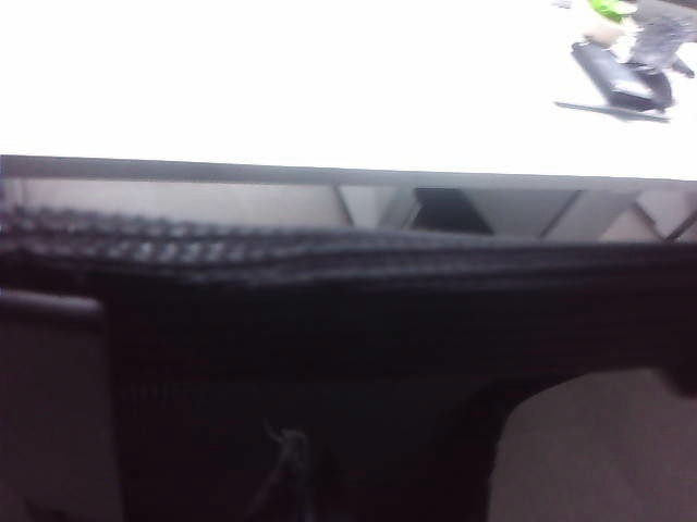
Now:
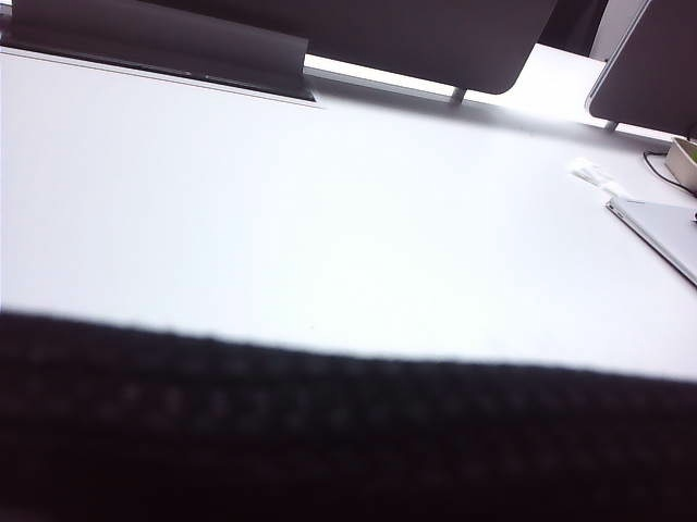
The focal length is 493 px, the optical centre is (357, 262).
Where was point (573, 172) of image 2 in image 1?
out of view
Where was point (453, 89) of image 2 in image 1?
out of view
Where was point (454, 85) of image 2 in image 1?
out of view
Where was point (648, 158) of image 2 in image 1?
out of view
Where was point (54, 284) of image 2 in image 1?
out of view
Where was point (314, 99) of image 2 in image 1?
out of view
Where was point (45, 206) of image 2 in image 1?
out of view
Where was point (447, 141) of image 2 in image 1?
out of view
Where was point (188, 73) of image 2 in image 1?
out of view
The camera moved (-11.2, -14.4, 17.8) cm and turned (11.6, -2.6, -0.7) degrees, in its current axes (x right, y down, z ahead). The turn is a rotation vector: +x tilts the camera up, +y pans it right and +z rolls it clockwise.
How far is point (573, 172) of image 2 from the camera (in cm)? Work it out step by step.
Same point in image 1: out of view, so can't triangulate
Depth ≈ 81.6 cm
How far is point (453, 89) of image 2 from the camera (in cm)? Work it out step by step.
Same point in image 1: out of view, so can't triangulate
Depth ≈ 91.2 cm
